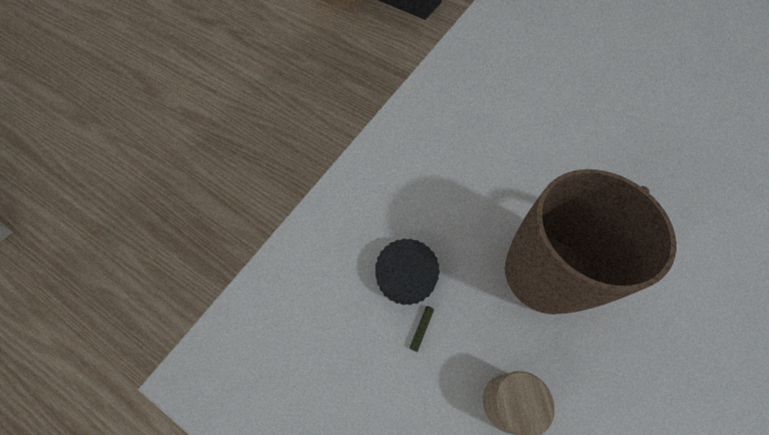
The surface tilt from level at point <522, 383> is 0°.
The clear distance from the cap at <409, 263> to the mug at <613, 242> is 62 mm.
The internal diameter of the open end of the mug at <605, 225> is 87 mm.
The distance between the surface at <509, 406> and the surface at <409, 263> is 137 mm.
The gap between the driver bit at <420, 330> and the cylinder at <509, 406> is 62 mm.
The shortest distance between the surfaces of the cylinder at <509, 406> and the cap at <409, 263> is 86 mm.
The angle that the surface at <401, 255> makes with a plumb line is 90°.
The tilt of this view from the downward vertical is 27°.
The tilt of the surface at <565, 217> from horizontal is 84°.
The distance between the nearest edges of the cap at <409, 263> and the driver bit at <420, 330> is 6 mm.
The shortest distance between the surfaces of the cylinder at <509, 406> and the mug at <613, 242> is 56 mm.
